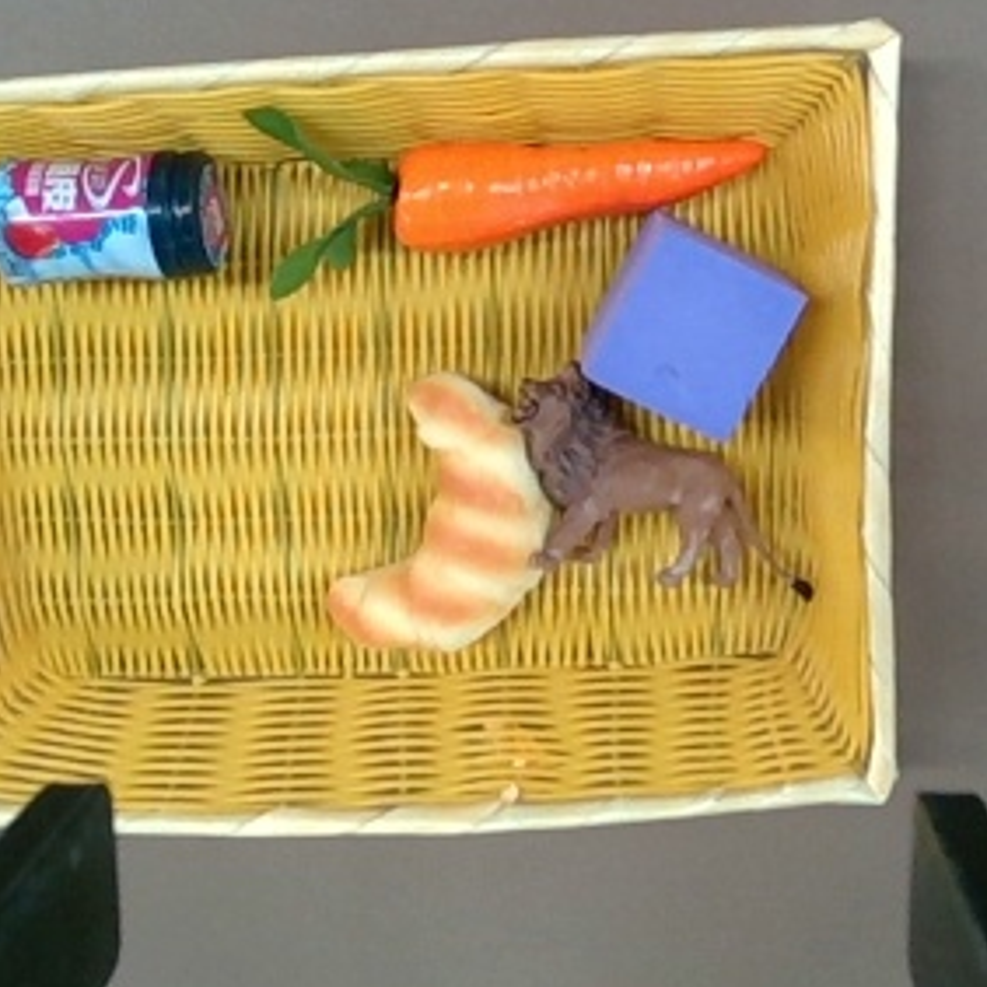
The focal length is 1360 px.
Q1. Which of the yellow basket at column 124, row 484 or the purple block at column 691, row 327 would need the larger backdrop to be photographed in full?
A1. the yellow basket

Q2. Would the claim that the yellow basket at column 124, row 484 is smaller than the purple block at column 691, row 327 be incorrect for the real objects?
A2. yes

